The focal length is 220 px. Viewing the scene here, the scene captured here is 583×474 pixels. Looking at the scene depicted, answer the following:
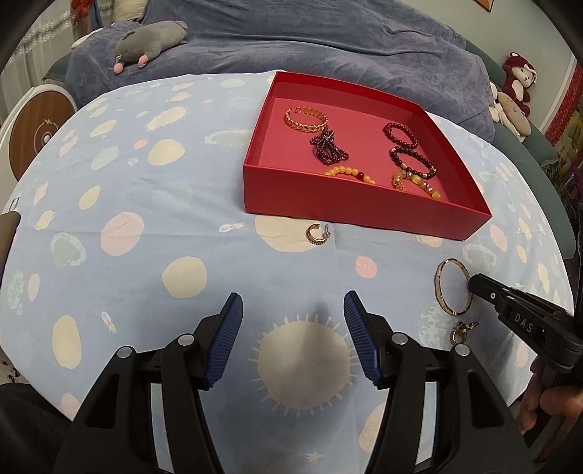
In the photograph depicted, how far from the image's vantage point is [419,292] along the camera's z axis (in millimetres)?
164

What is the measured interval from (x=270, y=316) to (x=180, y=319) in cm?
6.2

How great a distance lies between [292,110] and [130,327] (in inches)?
12.56

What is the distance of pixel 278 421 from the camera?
0.105 m

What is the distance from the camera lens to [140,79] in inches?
23.28

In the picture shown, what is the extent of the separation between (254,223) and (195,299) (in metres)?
0.075

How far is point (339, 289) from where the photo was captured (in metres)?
0.158

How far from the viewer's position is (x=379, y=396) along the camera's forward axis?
118 millimetres

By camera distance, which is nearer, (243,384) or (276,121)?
(243,384)

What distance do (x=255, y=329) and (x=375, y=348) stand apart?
0.087m

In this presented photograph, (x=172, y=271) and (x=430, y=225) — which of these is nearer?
(x=172, y=271)

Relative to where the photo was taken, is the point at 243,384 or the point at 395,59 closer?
the point at 243,384

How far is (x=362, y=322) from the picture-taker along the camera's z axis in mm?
91

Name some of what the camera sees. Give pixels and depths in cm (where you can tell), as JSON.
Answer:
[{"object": "blue-covered sofa", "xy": [328, 44]}, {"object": "gold cuff", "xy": [306, 119], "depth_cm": 27.8}, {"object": "red tray", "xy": [357, 215], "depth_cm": 17.8}, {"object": "small gold hoop earring", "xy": [318, 233]}, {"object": "grey plush toy", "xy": [149, 40]}, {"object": "thin gold bangle", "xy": [443, 292]}]

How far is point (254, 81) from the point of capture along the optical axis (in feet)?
1.131

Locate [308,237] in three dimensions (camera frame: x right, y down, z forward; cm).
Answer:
(1.3, 0.0, 17.8)

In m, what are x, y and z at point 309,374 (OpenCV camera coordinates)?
(0.011, 0.088, 0.125)

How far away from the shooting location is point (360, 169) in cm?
23.3
